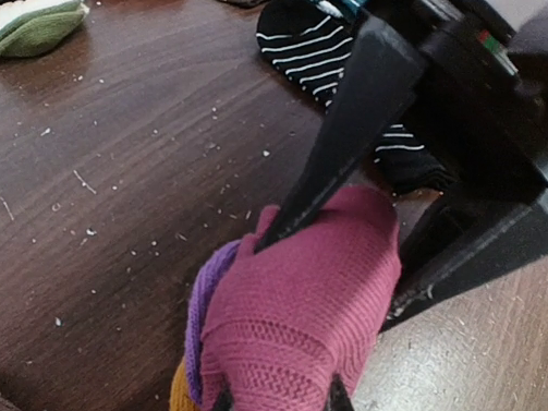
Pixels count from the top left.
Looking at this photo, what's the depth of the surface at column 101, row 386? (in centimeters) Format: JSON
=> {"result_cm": 10.5}
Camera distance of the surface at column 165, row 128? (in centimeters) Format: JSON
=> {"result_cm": 17.9}
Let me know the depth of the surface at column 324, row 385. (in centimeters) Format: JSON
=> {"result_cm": 7.4}
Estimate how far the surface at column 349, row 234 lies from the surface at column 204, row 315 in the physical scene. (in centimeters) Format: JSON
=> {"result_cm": 4.8}
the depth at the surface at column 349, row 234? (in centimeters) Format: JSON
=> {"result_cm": 9.9}
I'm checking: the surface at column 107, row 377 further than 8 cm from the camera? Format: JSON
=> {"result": true}
